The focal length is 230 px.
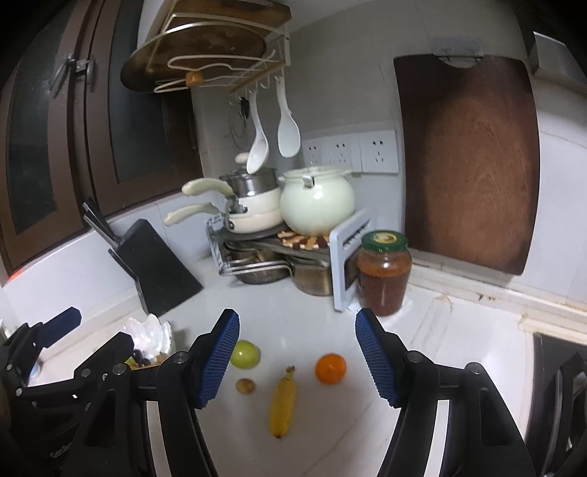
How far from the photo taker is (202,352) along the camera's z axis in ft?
0.247

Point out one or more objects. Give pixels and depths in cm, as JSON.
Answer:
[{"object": "orange", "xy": [330, 368], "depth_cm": 27.3}, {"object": "jar", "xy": [383, 273], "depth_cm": 34.8}, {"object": "green apple", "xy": [246, 353], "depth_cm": 31.5}, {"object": "small brown fruit", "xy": [245, 386], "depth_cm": 27.6}, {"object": "banana", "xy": [282, 403], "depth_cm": 24.1}, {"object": "white counter", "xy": [315, 330], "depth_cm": 39.6}]

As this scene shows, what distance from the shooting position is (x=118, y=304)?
0.465m

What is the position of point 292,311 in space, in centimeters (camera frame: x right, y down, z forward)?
(-0.8, 12.2, 45.6)

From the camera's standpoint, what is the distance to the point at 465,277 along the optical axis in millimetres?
376

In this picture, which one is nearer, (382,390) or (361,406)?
(382,390)

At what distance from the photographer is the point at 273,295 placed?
51.7cm

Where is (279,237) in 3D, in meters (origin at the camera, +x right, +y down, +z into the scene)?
(-0.036, -0.032, 0.482)

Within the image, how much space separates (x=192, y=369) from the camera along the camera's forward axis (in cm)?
6.6

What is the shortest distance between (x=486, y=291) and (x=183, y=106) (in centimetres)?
94.4

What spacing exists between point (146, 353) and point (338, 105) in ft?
2.204

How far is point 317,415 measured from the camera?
24.1 cm

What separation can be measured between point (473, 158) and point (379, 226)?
26.5 centimetres

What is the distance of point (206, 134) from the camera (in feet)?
1.864

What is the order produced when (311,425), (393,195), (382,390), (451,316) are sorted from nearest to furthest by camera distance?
(382,390), (311,425), (451,316), (393,195)

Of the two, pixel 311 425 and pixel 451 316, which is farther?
pixel 451 316

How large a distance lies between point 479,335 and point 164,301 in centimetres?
68.1

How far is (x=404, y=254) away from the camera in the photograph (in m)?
0.350
